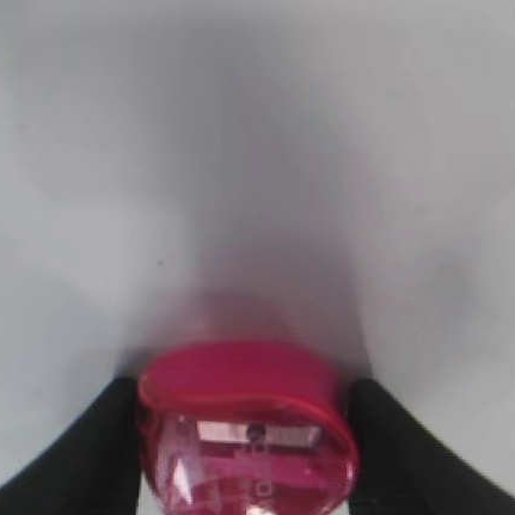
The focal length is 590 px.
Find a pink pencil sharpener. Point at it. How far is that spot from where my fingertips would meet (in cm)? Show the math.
Where the fingertips would meet: pixel (244, 422), depth: about 12.0 cm
Pink pencil sharpener: pixel (250, 454), depth: about 10.3 cm
Forward = object depth - fingertip depth = 10.3 - 12.0 = -1.7 cm
Right of the fingertips: about 0.1 cm
Down from the fingertips: about 0.1 cm
Straight-line distance = sqrt(forward^2 + right^2 + down^2) = sqrt((-1.7)^2 + 0.1^2 + 0.1^2) = 1.7 cm
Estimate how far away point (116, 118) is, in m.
0.094
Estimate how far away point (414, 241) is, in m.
0.105
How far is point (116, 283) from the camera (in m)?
0.107
